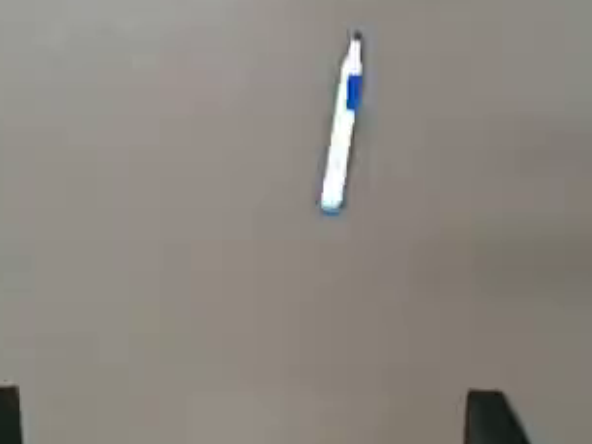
Input: Estimate, in the real 3D scene, the distance from point (559, 289) to point (55, 439). Give it in inches.
Output: 16.8 in
Input: Report the depth value at point (55, 439). Give it in inches.
Output: 25.4 in
Input: How far does the camera sit from point (380, 335), in inches?
Output: 23.6 in
